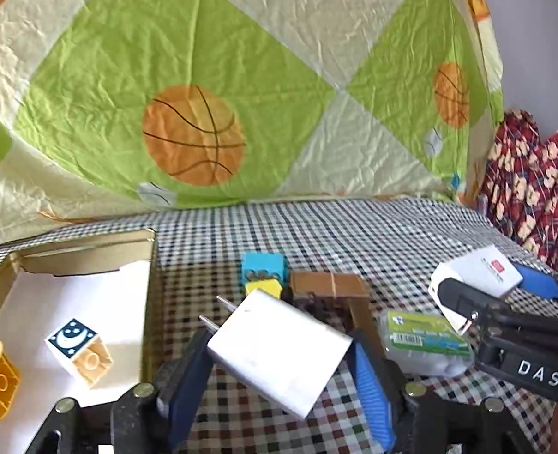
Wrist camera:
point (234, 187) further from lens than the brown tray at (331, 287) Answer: yes
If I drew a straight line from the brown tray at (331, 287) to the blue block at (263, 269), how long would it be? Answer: 6.4 centimetres
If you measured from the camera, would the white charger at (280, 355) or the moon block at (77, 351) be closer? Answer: the white charger
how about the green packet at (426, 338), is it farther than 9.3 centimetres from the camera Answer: yes
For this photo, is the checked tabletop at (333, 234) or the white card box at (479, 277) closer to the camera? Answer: the white card box
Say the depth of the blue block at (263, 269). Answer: 25.2 centimetres
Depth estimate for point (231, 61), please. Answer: 36.2 centimetres
